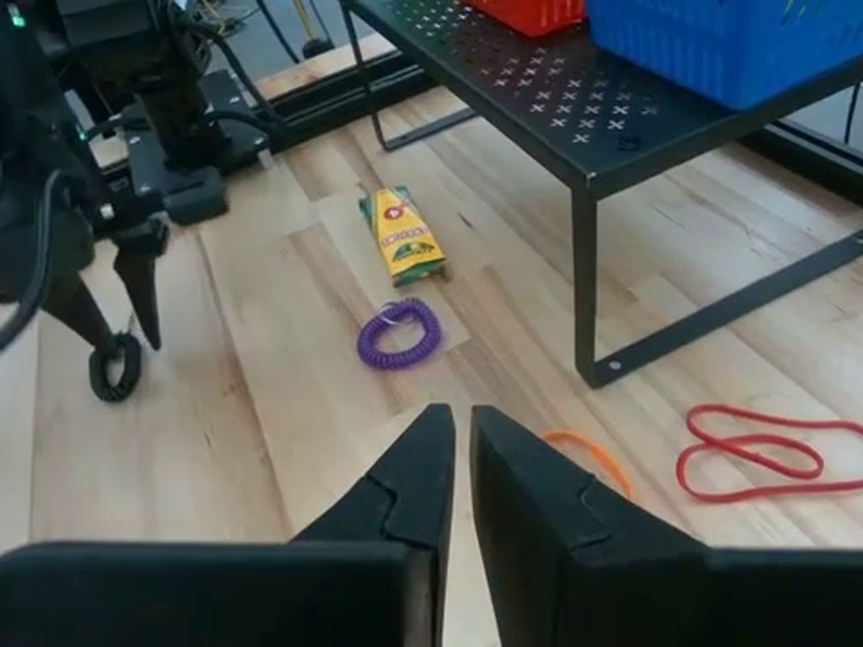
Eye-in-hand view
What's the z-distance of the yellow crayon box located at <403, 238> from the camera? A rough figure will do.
16 inches

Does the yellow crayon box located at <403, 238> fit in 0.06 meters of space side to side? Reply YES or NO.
YES

